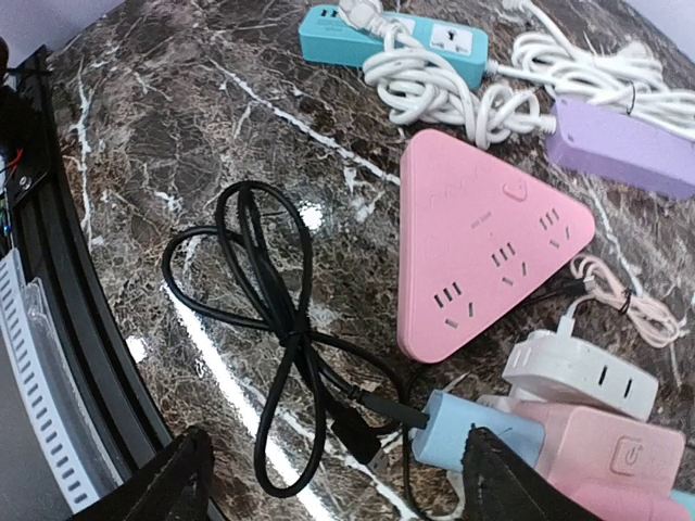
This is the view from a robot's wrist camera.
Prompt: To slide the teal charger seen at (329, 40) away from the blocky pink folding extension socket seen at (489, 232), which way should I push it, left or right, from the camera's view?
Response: left

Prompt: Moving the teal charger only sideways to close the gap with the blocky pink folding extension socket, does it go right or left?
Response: right

